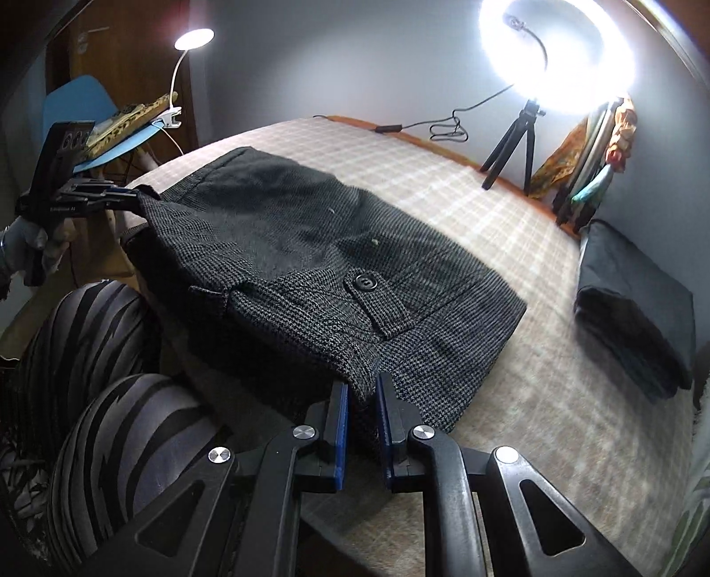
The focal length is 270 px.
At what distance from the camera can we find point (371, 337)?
0.507ft

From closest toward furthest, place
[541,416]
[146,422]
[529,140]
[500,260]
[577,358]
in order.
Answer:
[146,422], [541,416], [577,358], [500,260], [529,140]

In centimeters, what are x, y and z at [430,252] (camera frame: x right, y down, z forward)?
(5.9, -4.4, 21.7)

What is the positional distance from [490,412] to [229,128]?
164.9cm

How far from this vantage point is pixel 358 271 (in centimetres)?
19.7

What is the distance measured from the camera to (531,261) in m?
0.31

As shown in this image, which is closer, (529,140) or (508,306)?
(508,306)

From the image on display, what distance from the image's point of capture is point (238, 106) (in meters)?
0.98

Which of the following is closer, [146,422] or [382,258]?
[146,422]

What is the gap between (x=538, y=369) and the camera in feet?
0.67

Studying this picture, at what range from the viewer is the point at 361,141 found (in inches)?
19.44

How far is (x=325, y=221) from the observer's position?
0.24 m

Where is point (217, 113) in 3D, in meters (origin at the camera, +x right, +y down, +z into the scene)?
(-0.821, -1.125, 1.137)

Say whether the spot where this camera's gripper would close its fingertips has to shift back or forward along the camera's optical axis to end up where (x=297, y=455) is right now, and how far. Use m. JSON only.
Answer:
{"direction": "back", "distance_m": 0.061}

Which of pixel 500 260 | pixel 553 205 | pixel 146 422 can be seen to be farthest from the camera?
pixel 553 205

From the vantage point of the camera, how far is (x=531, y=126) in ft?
1.10

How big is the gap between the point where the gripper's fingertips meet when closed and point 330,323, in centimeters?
3.3

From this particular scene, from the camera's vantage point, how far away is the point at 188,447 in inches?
4.92

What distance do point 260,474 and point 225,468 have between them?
0.01 m

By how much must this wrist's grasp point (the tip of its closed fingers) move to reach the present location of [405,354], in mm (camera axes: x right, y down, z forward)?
(27, -9, 26)

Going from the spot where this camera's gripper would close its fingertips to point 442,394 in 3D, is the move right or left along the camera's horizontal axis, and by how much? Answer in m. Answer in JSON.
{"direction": "right", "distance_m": 0.047}

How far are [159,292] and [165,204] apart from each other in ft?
0.28

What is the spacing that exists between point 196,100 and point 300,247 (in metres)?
1.73

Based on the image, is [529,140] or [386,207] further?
[529,140]

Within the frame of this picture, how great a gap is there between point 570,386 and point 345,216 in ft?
0.91

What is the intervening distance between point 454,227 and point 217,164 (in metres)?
0.33

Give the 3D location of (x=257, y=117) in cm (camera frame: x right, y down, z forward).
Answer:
(-45.1, -84.6, 94.4)
